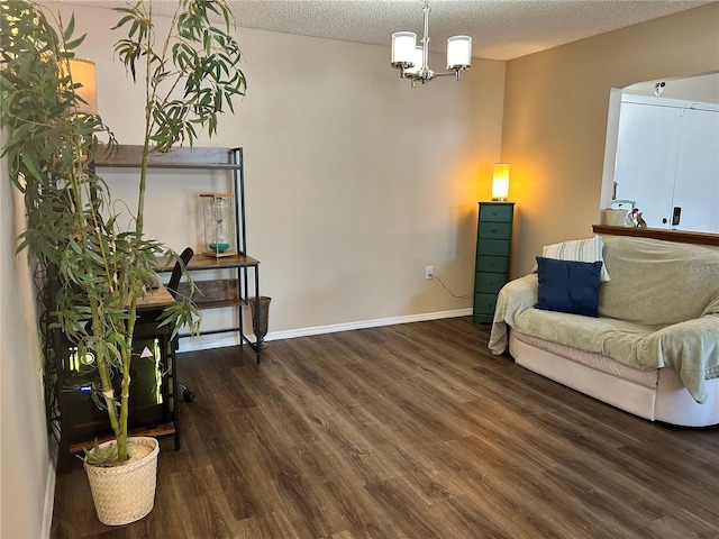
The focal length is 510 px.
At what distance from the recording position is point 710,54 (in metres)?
3.30

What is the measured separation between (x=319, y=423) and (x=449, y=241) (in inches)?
105

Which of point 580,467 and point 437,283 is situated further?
point 437,283

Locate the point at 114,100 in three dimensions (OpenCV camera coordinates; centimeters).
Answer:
(-172, -118, 359)

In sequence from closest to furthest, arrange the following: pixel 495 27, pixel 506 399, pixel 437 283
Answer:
pixel 506 399
pixel 495 27
pixel 437 283

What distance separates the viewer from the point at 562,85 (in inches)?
173

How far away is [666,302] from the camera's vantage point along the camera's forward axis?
3396mm

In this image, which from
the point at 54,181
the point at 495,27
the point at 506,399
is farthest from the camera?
the point at 495,27

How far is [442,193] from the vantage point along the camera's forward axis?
16.1 ft

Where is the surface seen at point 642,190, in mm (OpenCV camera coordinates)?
(2755, -772, 4996)

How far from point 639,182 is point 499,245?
156 cm

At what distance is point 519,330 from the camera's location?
3.74m

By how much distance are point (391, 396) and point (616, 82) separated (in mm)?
2930

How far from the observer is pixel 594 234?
13.7ft

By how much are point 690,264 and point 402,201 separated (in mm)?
2318

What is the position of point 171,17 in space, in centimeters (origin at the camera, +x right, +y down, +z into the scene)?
(-136, -182, 369)

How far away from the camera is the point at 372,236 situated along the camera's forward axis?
4.65 metres

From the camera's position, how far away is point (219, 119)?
3.93 metres

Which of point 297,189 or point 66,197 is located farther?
point 297,189

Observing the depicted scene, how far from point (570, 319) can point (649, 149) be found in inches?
100

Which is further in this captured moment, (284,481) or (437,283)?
(437,283)

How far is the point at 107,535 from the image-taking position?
6.53 ft

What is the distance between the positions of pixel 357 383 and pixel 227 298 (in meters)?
1.24
